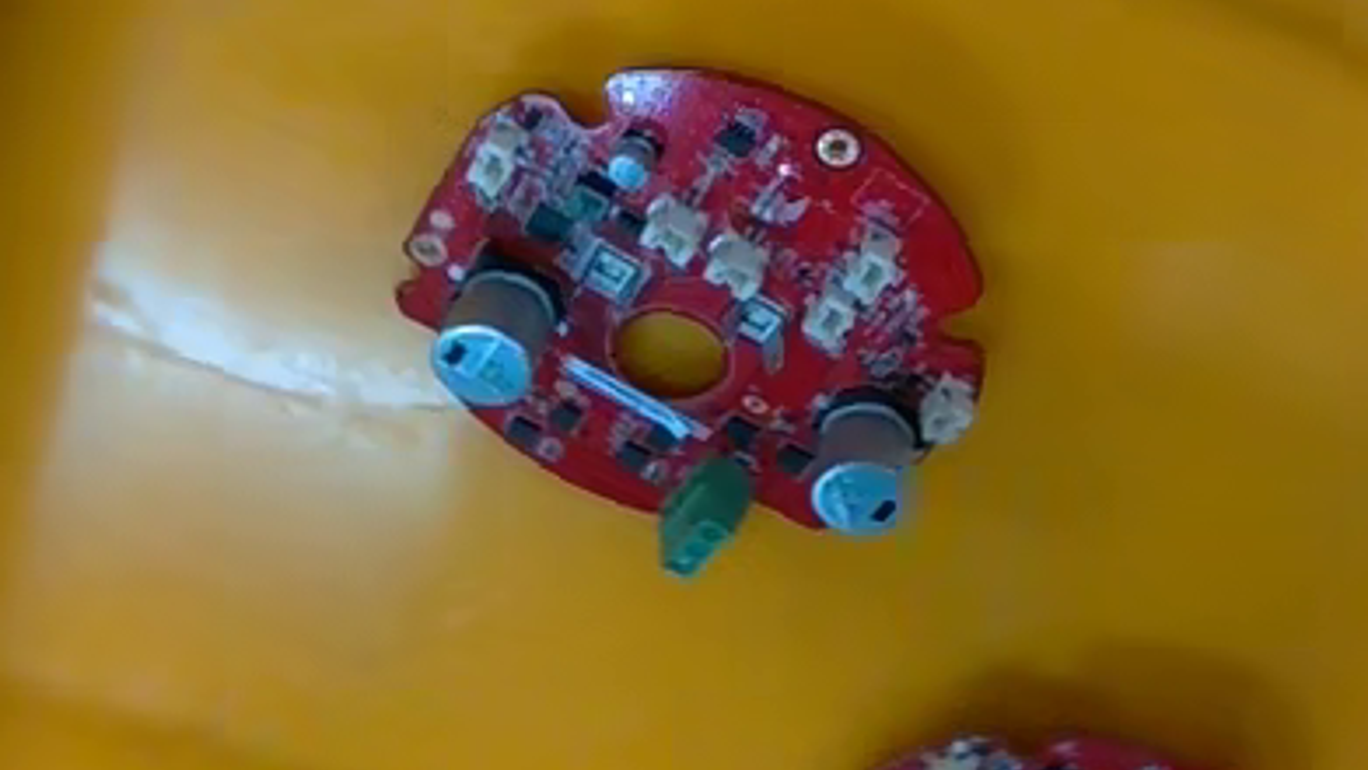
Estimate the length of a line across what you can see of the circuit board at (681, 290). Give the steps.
Real span ~ 8.5 cm
Endpoints: (413, 263), (942, 318)
Span in the image = sqrt((942 - 413)**2 + (318 - 263)**2) = 532 px
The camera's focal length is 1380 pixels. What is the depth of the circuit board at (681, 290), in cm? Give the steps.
Distance = focal length * real span / span in the image = 1380 * 8.5 / 532 = 22.0 cm
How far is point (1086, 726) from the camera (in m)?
0.275
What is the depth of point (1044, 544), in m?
0.254
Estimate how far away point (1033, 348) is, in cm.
23.5
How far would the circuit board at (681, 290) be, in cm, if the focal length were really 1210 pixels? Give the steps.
Distance = focal length * real span / span in the image = 1210 * 8.5 / 532 = 19.3 cm
